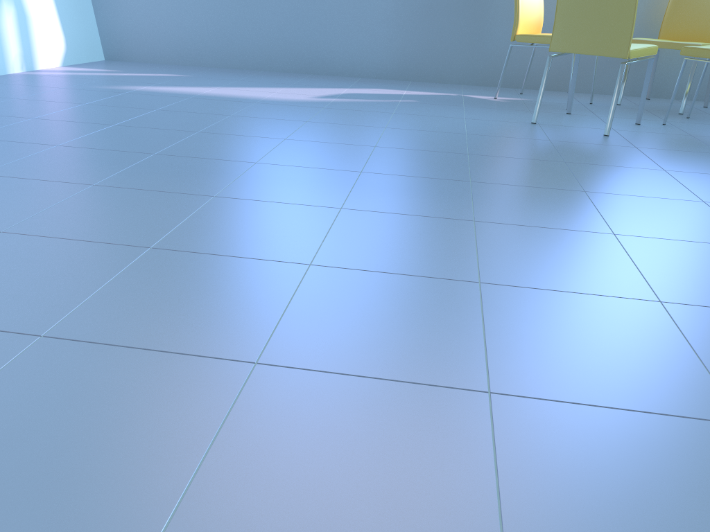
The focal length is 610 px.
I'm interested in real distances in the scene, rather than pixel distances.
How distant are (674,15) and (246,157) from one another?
305 centimetres

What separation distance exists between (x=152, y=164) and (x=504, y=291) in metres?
1.25

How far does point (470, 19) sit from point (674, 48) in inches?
50.3

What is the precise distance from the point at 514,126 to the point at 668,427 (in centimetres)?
225

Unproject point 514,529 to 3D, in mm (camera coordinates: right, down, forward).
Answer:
(173, 286, 667)

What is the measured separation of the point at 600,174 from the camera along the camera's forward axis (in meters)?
2.12

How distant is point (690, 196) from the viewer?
1.93 meters

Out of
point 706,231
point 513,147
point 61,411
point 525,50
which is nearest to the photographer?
point 61,411

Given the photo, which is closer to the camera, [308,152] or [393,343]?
[393,343]

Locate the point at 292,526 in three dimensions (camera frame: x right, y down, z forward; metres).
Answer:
(-0.07, 0.28, 0.66)

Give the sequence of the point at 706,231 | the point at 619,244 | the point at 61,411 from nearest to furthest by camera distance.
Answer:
the point at 61,411
the point at 619,244
the point at 706,231

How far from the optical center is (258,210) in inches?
63.0

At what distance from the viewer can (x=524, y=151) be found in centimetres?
241

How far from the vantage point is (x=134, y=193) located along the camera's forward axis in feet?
5.50

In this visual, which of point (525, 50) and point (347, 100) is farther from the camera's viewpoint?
point (525, 50)

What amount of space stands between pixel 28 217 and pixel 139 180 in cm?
38

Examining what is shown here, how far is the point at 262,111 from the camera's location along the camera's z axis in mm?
2929

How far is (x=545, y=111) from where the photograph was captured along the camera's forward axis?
3335 mm

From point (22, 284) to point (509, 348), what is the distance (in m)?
0.89

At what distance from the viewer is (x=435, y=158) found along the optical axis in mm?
2216

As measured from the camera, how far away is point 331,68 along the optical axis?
433 cm

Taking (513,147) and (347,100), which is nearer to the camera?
(513,147)

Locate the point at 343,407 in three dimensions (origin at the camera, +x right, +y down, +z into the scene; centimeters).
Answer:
(-2, 20, 85)
